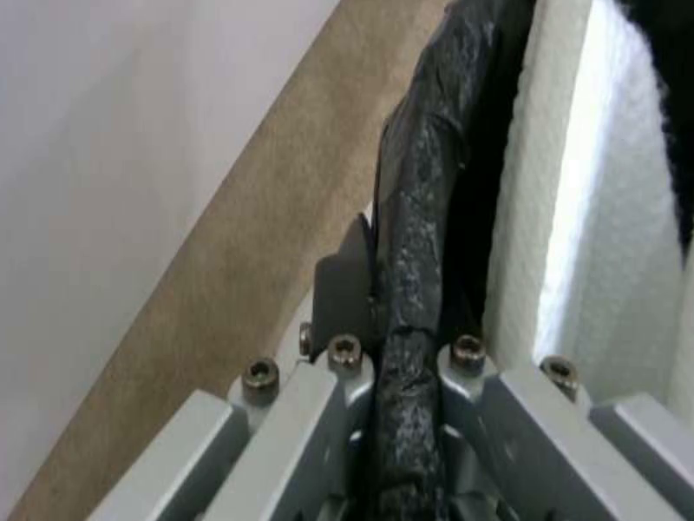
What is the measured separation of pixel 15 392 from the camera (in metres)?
0.358

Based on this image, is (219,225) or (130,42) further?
(219,225)

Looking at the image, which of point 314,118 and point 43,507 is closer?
point 43,507

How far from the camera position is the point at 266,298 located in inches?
20.75

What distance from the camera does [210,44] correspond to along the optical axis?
0.430 metres

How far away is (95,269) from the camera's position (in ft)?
1.292

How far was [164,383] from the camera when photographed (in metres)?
0.467

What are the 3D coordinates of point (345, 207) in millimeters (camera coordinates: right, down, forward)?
(-2, -57, 615)

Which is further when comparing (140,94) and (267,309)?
(267,309)

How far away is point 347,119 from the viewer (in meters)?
0.668

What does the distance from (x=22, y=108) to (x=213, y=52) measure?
20.5cm

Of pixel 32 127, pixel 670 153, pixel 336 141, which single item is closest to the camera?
pixel 670 153

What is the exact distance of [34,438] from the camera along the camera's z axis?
404 mm

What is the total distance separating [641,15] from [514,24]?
5.2 centimetres

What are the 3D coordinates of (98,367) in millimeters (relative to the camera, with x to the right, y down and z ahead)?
(-267, 86, 450)

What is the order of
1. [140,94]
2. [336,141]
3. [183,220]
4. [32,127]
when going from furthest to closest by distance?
1. [336,141]
2. [183,220]
3. [140,94]
4. [32,127]

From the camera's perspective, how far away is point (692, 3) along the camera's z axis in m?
0.149

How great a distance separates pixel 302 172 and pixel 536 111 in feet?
1.645

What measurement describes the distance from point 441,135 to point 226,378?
41.8 cm

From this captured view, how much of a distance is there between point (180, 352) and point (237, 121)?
22.8cm

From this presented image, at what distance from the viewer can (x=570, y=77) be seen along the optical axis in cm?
12.2

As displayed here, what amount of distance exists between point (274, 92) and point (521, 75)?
1.767 ft

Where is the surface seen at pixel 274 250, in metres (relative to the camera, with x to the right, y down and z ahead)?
(-0.095, -0.010, 0.553)
